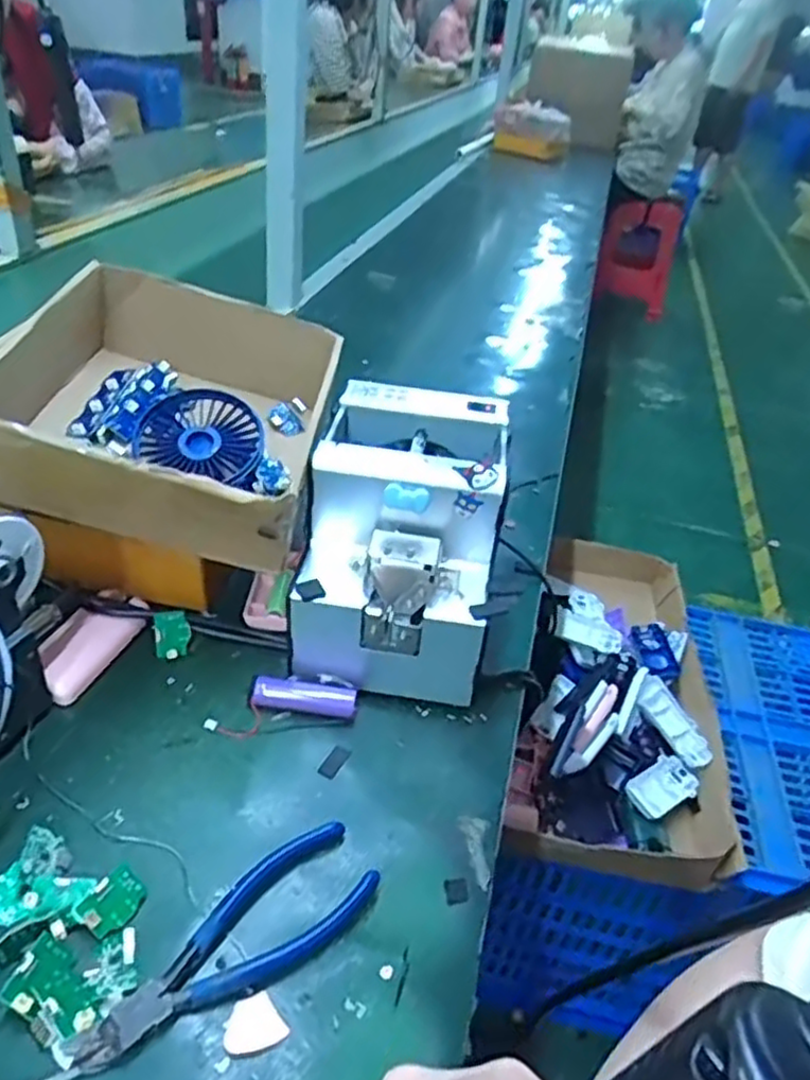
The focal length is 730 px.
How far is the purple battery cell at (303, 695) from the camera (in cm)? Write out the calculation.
Edge pixels: (251, 690), (356, 704)
Real span across the line of sight ≈ 7.1 cm
Span in pixels = √((356 - 251)² + (704 - 690)²) = 106 px
Depth = focal length · real span / span in pixels = 730 · 7.1 / 106 = 48.9 cm
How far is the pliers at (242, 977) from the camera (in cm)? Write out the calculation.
Edge pixels: (71, 1057), (342, 838)
Real span across the line of sight ≈ 17.2 cm
Span in pixels = √((342 - 71)² + (1057 - 838)²) = 348 px
Depth = focal length · real span / span in pixels = 730 · 17.2 / 348 = 36.1 cm
